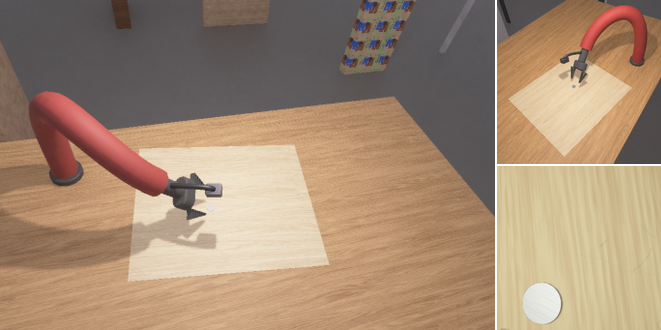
Question: What distance is the coin located at [542, 303] from the camera at in cm? Just the number.
Answer: 15

Question: Is the camera more than 10 centimetres away from pixel [522, 234]?
Answer: Yes.

Question: Report the depth value at pixel [622, 277]. Report lengths in cm. Just the number.
Answer: 15

Question: What's the spatial distance between pixel [539, 305] and pixel [622, 277] in cm? Just the number.
Answer: 5

Question: Distance, pixel [500, 260] to the coin located at [542, 303] in cm? Just the number.
Answer: 4

Question: Say the depth of pixel [500, 260]. Report lengths in cm. Just the number.
Answer: 16

Question: Along the viewing direction, how far away is pixel [632, 278] in cm? Just the number.
Answer: 15

Question: From the camera, how far is pixel [613, 329] in cm? Just the number.
Answer: 15

